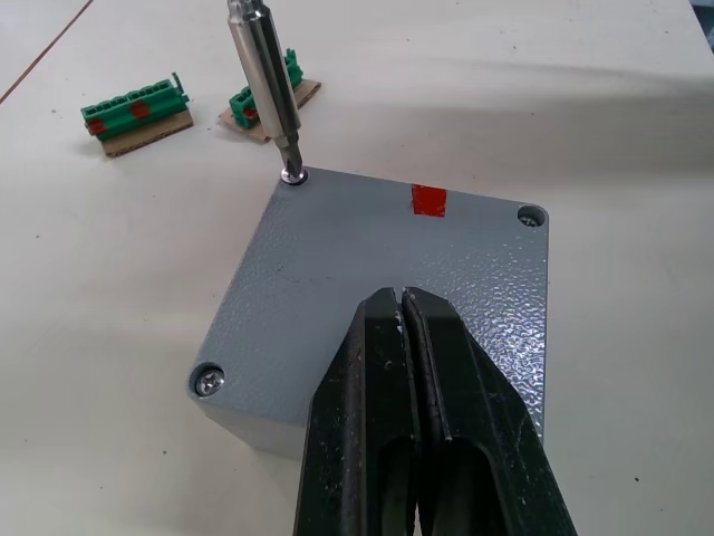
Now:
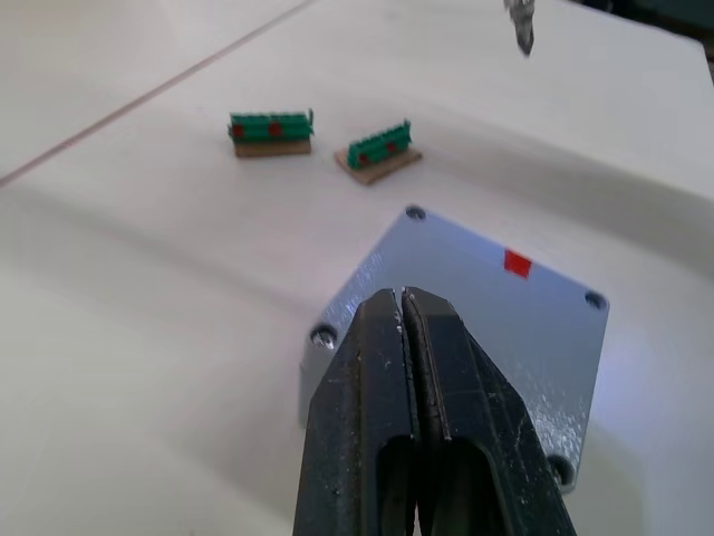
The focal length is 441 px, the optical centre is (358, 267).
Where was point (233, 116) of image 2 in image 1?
[86, 112]
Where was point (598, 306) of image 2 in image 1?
[536, 222]
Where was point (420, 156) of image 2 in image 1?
[318, 86]
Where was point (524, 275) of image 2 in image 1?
[440, 213]
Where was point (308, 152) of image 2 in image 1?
[190, 124]
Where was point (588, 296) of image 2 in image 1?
[522, 214]
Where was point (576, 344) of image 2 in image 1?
[511, 283]
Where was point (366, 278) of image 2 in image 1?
[241, 283]
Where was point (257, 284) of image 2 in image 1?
[163, 300]
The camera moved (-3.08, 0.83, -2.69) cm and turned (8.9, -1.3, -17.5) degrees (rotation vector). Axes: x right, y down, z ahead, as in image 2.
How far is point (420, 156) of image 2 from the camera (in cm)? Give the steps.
Match in image 1: (318, 86)
Lens distortion: small
Corrected for the turn = (318, 86) rotated by (-8.9, 1.3, 17.5) degrees = (373, 159)
Parallax in x = 373 − 420 = -47 px
Pixels from centre = 373 − 358 = 15 px
Depth = (focal length × move right − pixels from centre × move ahead) ÷ parallax = (441 × (-3.08) − 15 × (-2.69)) ÷ (-47) = (-1358.28 − (-40.35)) ÷ (-47) = -1317.93 ÷ (-47) = 28.0 cm
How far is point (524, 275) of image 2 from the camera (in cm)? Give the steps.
Match in image 1: (440, 213)
Lens distortion: small
Corrected for the turn = (440, 213) rotated by (-8.9, 1.3, 17.5) degrees = (452, 309)
Parallax in x = 452 − 524 = -72 px
Pixels from centre = 452 − 358 = 94 px
Depth = (focal length × move right − pixels from centre × move ahead) ÷ parallax = (441 × (-3.08) − 94 × (-2.69)) ÷ (-72) = (-1358.28 − (-252.86)) ÷ (-72) = -1105.42 ÷ (-72) = 15.4 cm
